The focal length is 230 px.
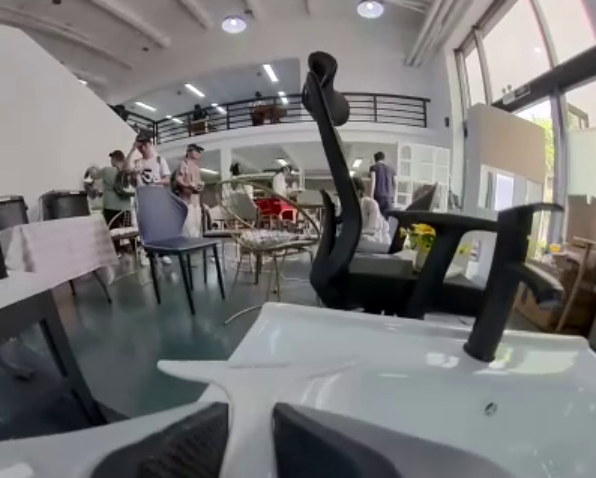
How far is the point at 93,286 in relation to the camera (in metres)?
1.604

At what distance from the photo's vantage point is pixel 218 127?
6.116m

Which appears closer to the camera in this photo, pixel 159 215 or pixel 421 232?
pixel 421 232

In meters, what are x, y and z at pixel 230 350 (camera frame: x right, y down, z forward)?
(-0.306, 0.517, 0.930)

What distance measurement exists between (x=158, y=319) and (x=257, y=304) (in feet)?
2.198

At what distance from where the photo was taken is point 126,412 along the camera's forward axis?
47.4 centimetres

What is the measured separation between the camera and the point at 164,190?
147.7 cm

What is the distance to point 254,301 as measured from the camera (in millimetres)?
1536

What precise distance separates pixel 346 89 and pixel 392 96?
3.765 feet

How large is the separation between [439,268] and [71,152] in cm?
433.3

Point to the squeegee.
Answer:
(255, 372)

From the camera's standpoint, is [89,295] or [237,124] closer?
[89,295]

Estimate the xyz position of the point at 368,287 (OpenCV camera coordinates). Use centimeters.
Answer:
(19.5, 12.8, 61.2)

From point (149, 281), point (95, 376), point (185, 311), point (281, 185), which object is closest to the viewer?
point (95, 376)

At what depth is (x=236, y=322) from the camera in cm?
121.2

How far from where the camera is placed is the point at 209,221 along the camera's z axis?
1.990 meters

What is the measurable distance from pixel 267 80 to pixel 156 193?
5976 mm

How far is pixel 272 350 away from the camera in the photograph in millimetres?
200
